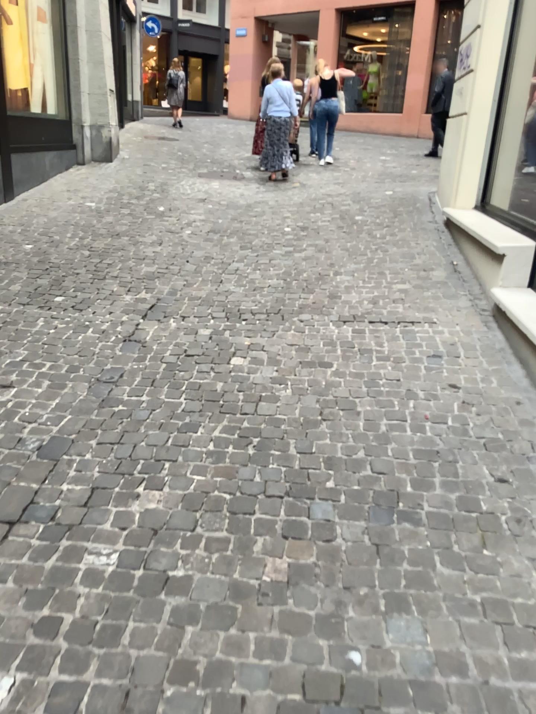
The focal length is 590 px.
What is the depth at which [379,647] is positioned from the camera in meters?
1.65

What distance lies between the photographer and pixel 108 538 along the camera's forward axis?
2.04 meters

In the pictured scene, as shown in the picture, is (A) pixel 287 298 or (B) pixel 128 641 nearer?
(B) pixel 128 641

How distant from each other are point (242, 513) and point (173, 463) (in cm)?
44

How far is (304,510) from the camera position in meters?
2.18

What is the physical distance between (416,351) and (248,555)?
186 centimetres

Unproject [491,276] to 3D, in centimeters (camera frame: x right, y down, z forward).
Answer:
(159, -52, 417)

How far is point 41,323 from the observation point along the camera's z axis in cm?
376

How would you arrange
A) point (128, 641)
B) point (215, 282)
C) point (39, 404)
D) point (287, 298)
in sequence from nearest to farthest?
point (128, 641)
point (39, 404)
point (287, 298)
point (215, 282)

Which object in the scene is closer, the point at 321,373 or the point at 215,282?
the point at 321,373

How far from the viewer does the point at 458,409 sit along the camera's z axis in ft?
9.32

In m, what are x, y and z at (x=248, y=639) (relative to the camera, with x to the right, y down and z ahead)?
(-0.05, 0.82, 1.67)

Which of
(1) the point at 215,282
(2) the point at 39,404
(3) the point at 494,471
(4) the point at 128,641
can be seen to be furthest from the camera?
(1) the point at 215,282

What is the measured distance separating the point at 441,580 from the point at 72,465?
1.49 meters

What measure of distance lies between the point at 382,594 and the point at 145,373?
182cm

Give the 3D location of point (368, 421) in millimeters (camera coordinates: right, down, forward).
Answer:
(475, 337, 2754)

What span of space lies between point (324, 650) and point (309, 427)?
3.84 feet

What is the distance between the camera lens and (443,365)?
327 cm

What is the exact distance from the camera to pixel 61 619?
67.5 inches

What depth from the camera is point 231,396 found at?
297 cm

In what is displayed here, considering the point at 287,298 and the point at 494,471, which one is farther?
the point at 287,298

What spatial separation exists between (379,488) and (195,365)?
54.2 inches

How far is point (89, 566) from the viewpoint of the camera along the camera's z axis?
1.91 meters
